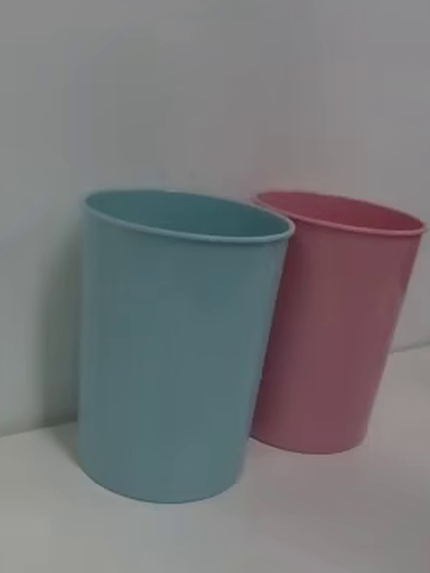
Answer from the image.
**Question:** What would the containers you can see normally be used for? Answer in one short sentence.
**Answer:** They would normally be used for holding rubbish or waste paper.

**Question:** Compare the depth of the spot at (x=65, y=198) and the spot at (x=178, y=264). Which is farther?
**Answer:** The spot at (x=65, y=198)

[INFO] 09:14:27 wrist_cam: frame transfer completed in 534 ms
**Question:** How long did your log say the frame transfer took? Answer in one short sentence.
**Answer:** The frame transfer took 534 ms.

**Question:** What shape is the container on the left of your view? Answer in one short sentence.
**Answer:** It is a round, open-topped tub that narrows slightly towards the bottom.

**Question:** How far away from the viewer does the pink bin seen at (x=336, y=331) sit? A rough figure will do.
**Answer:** 564 mm

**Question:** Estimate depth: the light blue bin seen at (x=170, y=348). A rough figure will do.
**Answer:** 460 mm

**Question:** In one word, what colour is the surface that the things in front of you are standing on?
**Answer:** White

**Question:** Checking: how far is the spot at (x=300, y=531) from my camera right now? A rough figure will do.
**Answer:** 482 mm

